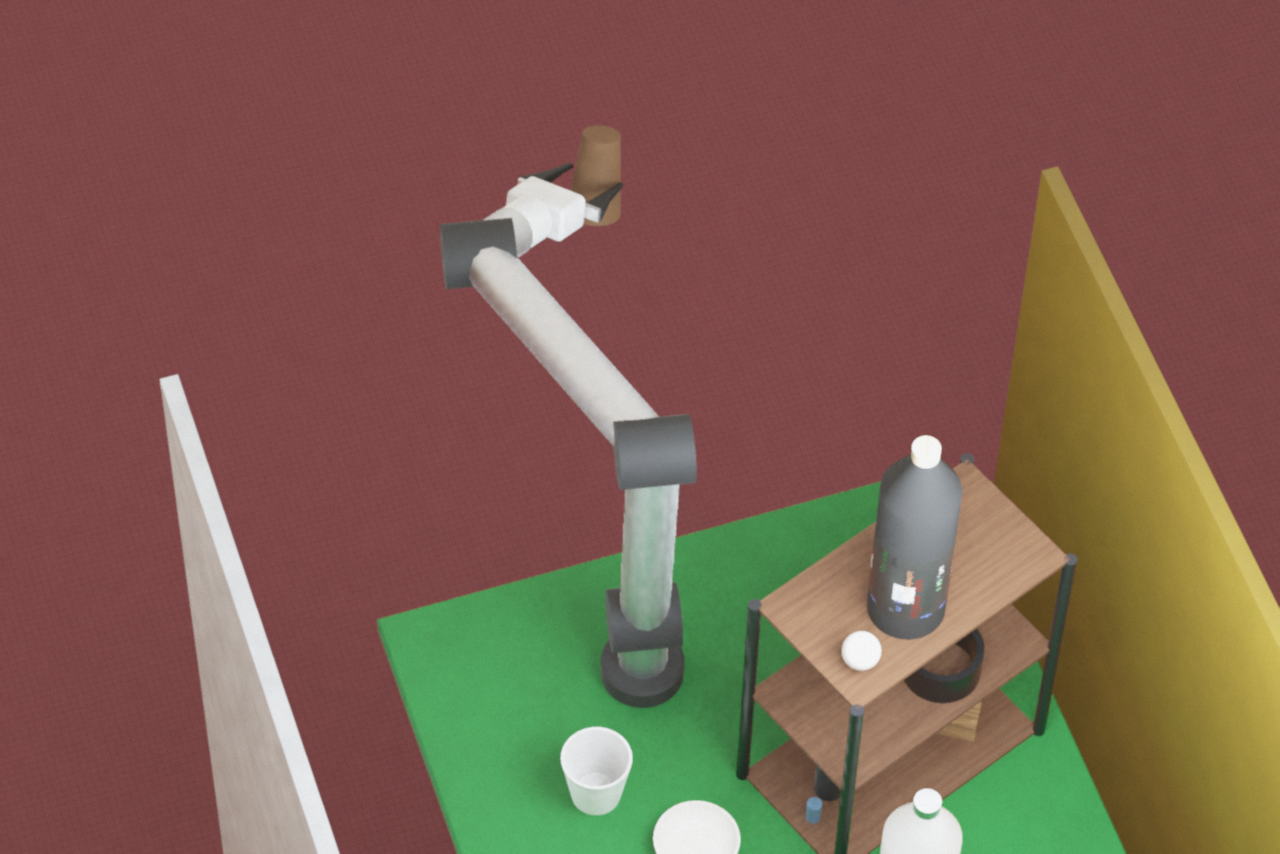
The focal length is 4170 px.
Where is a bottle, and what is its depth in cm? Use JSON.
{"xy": [914, 543], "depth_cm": 445.5}
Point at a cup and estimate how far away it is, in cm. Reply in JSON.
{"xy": [599, 169], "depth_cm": 496.6}
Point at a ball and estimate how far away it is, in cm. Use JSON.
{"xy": [861, 650], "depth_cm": 455.8}
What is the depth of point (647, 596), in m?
4.810
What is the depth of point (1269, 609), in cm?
444.5
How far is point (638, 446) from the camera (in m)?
4.538
